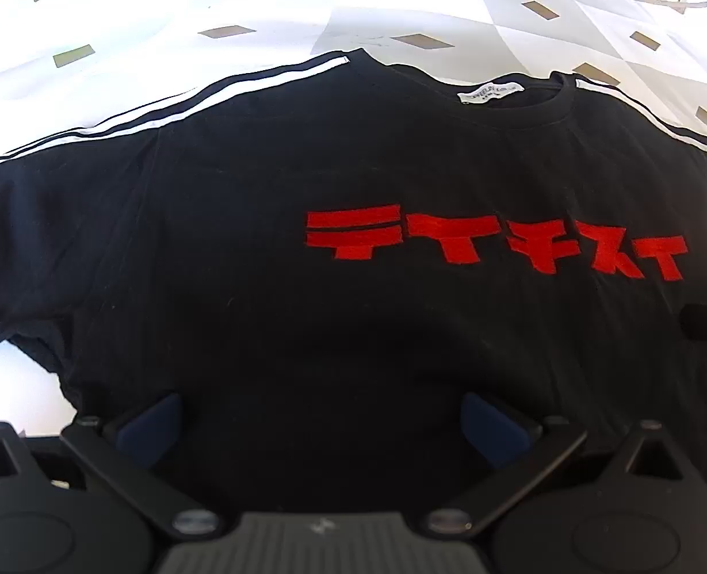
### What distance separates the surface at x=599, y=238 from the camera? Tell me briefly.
Maybe 0.193 m.

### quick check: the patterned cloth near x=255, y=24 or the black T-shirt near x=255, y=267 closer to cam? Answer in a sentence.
It looks like the black T-shirt is nearer.

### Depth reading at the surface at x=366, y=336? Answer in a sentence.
The surface at x=366, y=336 sits about 0.160 m away.

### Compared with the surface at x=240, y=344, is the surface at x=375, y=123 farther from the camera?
Yep.

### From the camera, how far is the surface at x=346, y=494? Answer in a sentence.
The camera is 0.131 m from the surface at x=346, y=494.

